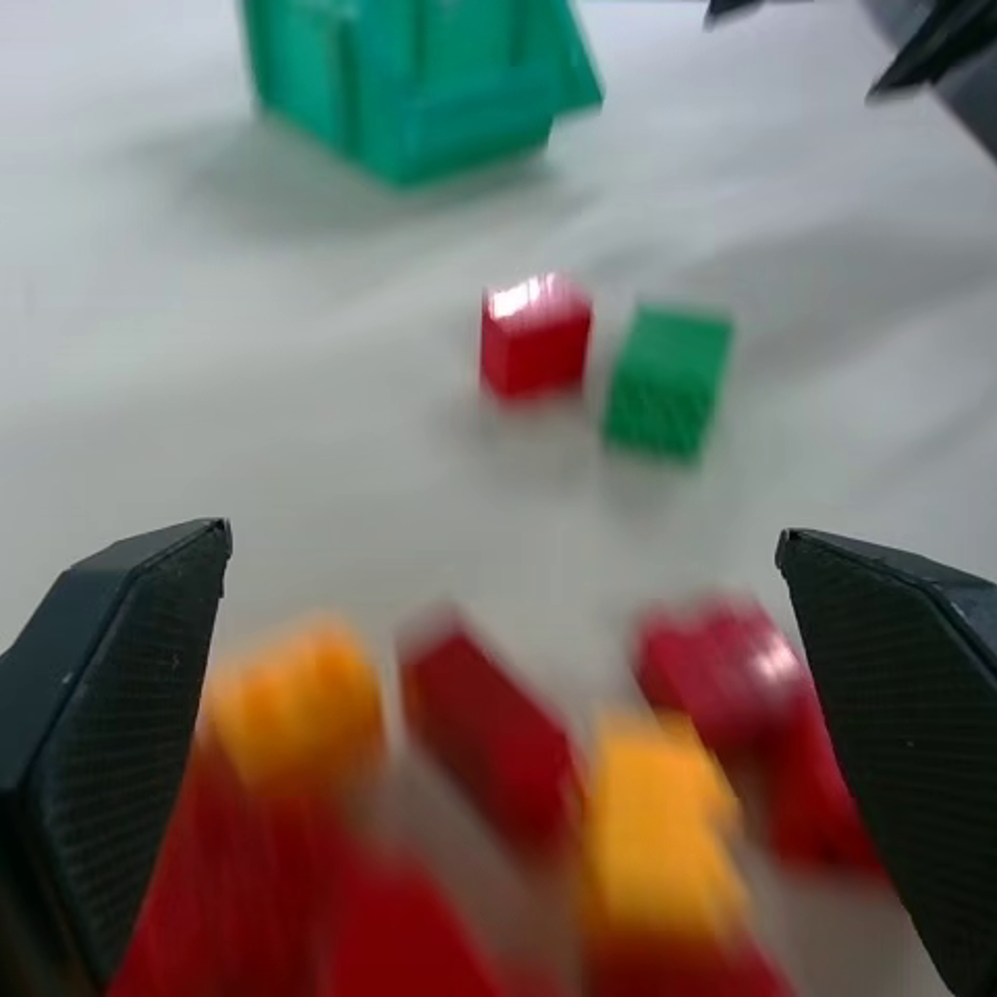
Could you tell me whether the green block near (x=671, y=362) would fit into a gap 1.6 cm wide?
(A) Yes (B) No
Answer: (B)
Camera distance of the green block near (x=671, y=362)?
(A) 14.2 cm (B) 24.2 cm
Answer: (B)
